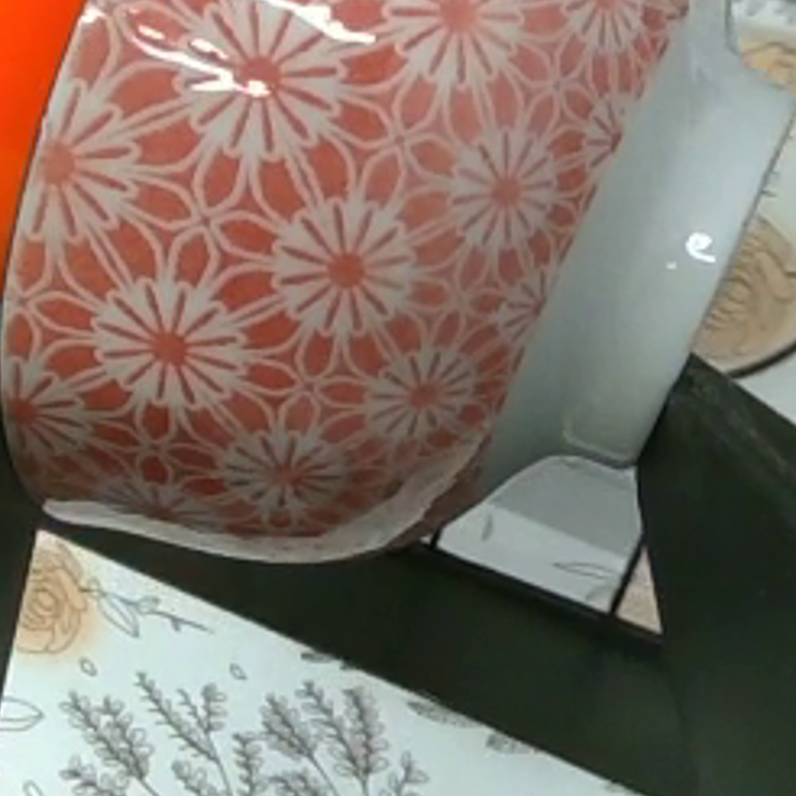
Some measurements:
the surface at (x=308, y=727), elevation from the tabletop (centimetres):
0.0
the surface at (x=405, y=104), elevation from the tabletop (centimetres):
15.1
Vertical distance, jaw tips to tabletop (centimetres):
11.4
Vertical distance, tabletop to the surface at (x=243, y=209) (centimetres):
15.5
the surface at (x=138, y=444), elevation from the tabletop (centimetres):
14.8
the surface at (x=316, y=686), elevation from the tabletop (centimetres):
0.0
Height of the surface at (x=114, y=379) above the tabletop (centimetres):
15.2
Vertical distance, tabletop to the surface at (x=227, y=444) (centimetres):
14.8
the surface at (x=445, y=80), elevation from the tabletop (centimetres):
14.9
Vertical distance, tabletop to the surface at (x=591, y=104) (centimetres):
13.9
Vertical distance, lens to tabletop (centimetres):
25.5
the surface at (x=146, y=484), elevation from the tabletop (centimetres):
14.4
